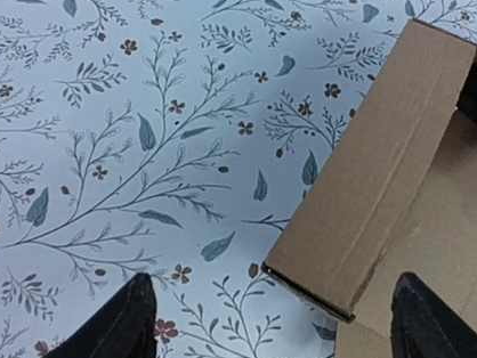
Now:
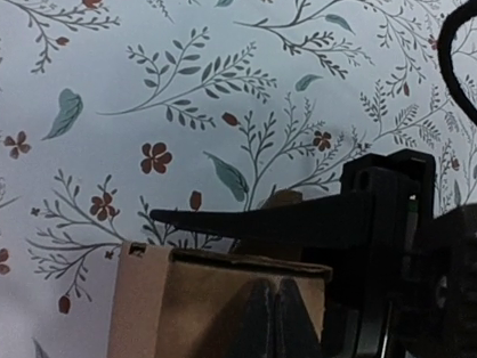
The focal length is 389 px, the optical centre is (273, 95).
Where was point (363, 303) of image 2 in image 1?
moved
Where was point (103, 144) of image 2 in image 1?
[305, 81]
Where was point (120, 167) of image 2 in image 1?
[314, 92]
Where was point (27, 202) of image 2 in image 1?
[266, 102]
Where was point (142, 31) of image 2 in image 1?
[323, 32]
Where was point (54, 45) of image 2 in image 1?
[278, 35]
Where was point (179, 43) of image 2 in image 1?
[343, 39]
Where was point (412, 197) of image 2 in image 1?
moved
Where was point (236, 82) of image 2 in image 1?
[374, 60]
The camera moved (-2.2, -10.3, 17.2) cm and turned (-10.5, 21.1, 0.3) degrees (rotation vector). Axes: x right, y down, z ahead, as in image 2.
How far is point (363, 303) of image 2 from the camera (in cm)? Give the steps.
Match in image 1: it moved, so can't triangulate
Depth ≈ 11.6 cm
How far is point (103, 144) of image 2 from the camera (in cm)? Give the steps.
Match in image 1: (305, 81)
Lens distortion: too large to triangulate
Depth ≈ 17.4 cm
